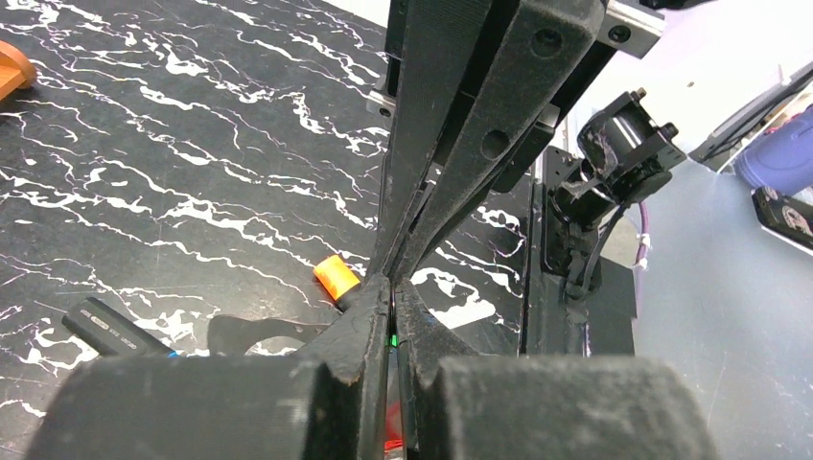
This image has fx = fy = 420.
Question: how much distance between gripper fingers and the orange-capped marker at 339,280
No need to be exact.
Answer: about 20 centimeters

